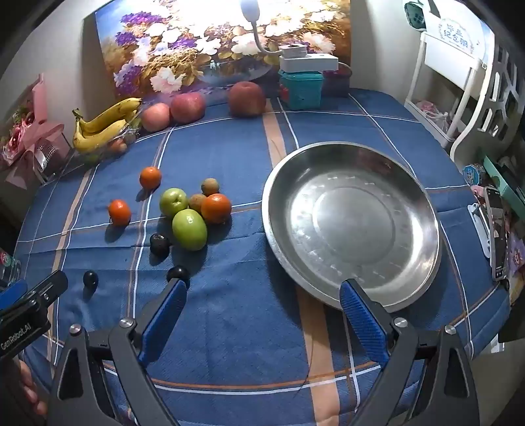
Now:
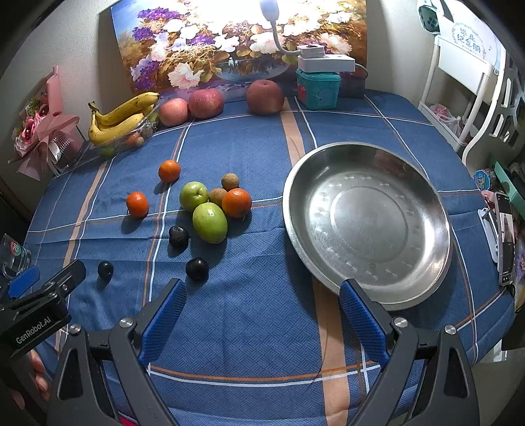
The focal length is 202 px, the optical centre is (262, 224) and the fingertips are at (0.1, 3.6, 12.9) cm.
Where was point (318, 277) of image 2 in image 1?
[299, 282]
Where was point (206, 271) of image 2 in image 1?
[187, 279]
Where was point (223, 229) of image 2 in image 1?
[202, 235]
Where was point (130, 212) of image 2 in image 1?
[112, 220]
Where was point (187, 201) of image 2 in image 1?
[166, 208]
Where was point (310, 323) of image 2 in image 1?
[295, 329]
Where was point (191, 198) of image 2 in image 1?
[170, 205]
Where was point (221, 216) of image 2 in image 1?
[200, 222]
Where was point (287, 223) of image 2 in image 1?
[266, 228]
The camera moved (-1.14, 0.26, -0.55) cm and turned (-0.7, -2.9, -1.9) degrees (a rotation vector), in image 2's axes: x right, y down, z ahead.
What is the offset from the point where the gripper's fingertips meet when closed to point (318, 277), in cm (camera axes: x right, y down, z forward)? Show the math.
In image 1: (299, 282)
Lens distortion: too large to triangulate
Depth by eye ≈ 17.8 cm
Right of the camera ≈ 5.2 cm
Down from the camera ≈ 4.8 cm
From the fingertips = (right, down, depth) − fingertips = (5.2, 4.8, 17.8) − (0.1, 3.6, 12.9) = (5.1, 1.2, 4.9) cm
Would closing now pinch that exact spot? no
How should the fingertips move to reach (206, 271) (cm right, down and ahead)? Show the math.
In image 1: (187, 279)
Lens distortion: small
Corrected for the turn = (187, 279) rotated by (0.7, 2.9, 1.9) degrees = (197, 273)
Disparity in x = 197 − 206 = -9 px, too small to triangulate
Depth by eye ≈ 21.4 cm
Right of the camera ≈ -6.1 cm
Down from the camera ≈ 5.2 cm
From the fingertips = (right, down, depth) − fingertips = (-6.1, 5.2, 21.4) − (0.1, 3.6, 12.9) = (-6.2, 1.6, 8.5) cm
Would closing now pinch that exact spot? no
